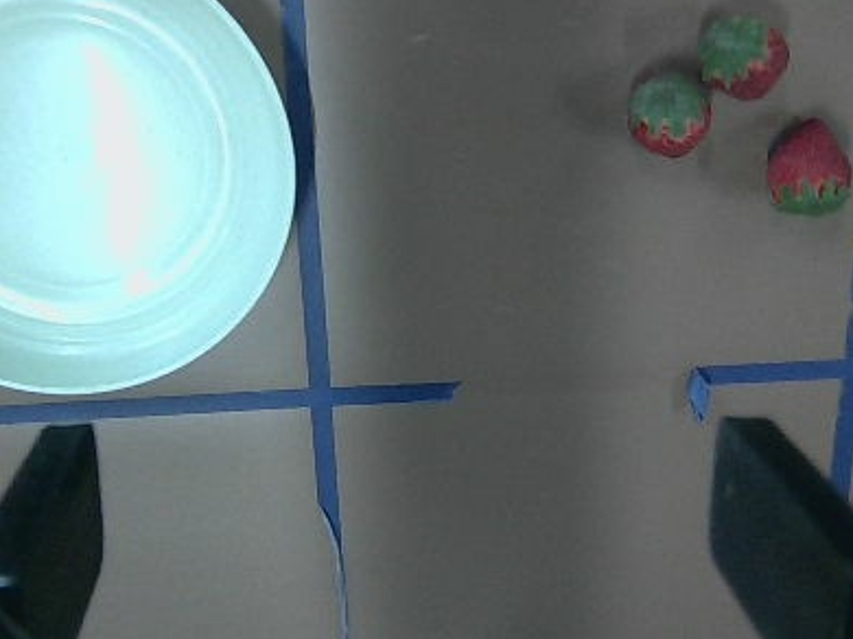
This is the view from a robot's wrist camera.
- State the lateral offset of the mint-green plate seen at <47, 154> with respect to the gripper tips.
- For the mint-green plate seen at <47, 154>: 14 cm left.
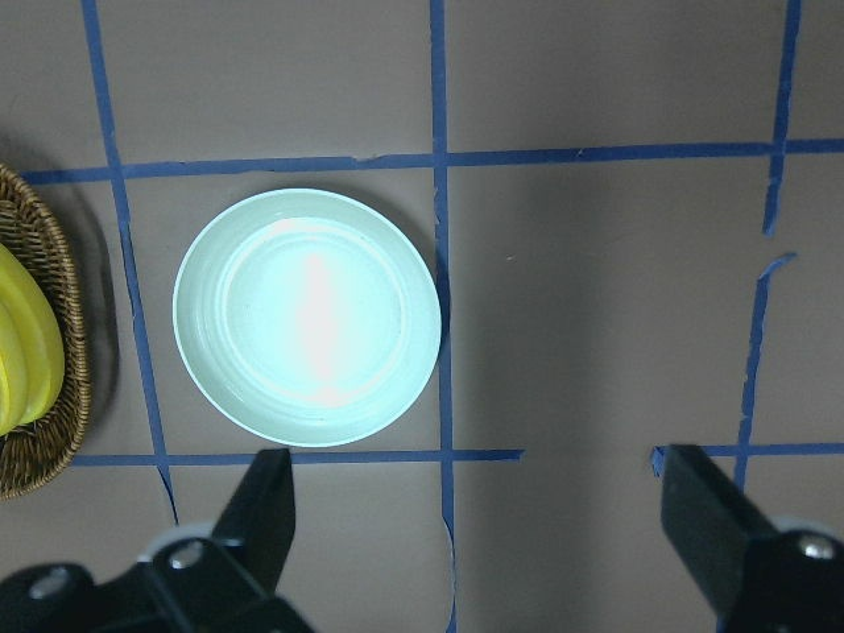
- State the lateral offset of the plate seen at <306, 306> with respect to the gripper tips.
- For the plate seen at <306, 306>: 11 cm left.
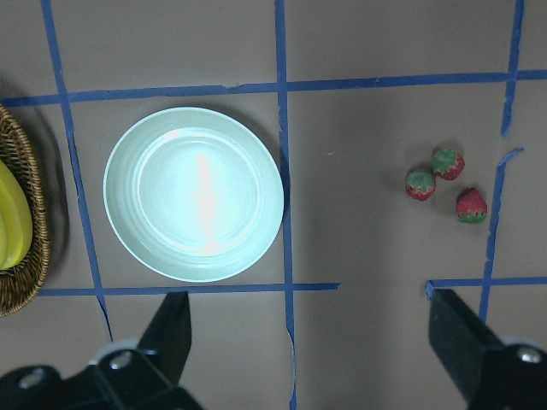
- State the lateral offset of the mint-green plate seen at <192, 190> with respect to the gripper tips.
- For the mint-green plate seen at <192, 190>: 12 cm left.
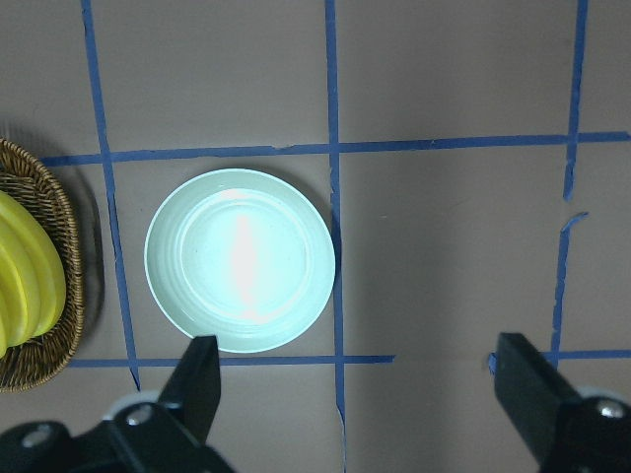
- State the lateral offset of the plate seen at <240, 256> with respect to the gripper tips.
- For the plate seen at <240, 256>: 11 cm left.
